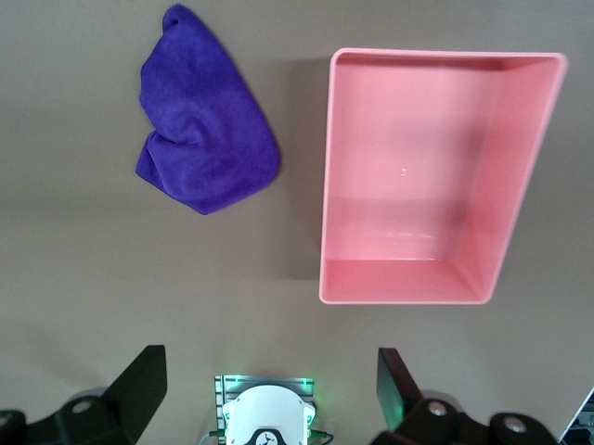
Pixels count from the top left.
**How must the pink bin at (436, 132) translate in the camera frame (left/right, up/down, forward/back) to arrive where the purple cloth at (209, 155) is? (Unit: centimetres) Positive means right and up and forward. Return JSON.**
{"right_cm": -30.8, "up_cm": -3.3, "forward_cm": -0.5}

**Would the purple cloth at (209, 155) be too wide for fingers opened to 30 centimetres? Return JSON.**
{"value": false}

